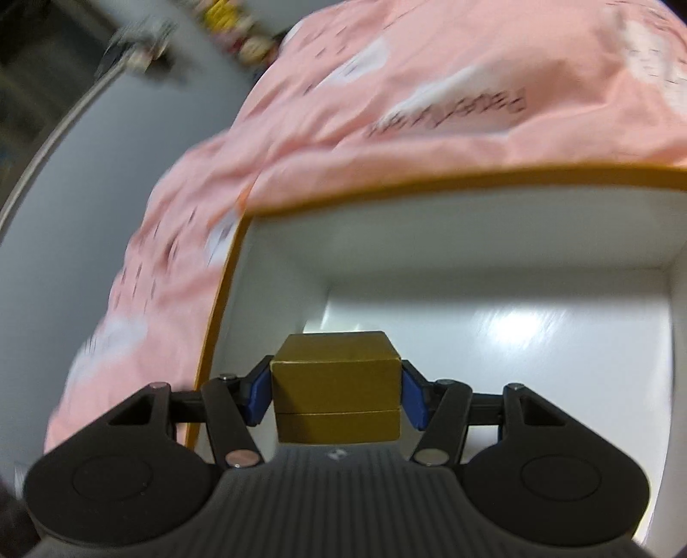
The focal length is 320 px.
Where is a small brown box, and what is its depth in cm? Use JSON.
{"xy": [320, 372], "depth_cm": 12.2}
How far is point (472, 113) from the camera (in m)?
0.261
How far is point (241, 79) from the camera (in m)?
1.578
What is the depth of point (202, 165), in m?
0.412
